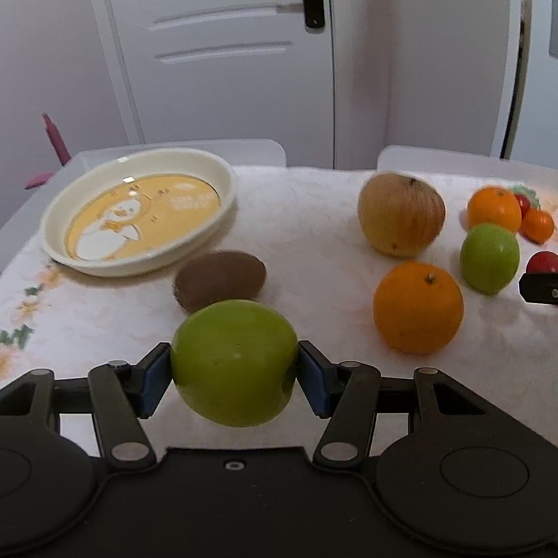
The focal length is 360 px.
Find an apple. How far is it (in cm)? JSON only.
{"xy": [235, 351], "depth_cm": 12.5}
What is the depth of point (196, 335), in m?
0.132
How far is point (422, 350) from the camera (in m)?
0.196
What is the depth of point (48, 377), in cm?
9.0
